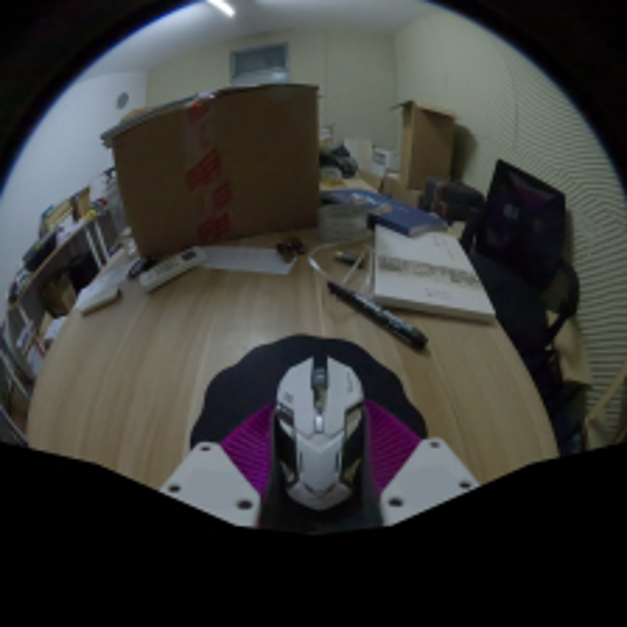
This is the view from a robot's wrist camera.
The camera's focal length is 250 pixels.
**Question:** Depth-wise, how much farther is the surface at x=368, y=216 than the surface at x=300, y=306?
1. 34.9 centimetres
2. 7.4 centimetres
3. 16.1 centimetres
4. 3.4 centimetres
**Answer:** 3. 16.1 centimetres

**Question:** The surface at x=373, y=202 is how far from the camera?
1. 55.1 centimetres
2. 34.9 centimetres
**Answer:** 1. 55.1 centimetres

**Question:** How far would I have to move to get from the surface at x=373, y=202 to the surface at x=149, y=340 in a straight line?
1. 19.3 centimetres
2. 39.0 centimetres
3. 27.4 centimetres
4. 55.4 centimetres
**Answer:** 4. 55.4 centimetres

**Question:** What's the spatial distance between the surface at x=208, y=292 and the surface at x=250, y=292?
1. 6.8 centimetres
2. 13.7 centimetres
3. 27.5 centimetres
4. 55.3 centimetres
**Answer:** 1. 6.8 centimetres

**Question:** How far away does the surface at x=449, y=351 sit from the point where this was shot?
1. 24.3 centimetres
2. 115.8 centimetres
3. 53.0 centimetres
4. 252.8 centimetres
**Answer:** 1. 24.3 centimetres

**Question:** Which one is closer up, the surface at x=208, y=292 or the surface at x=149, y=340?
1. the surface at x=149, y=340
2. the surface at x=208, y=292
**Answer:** 1. the surface at x=149, y=340

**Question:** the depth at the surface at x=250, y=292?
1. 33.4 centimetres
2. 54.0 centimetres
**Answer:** 1. 33.4 centimetres

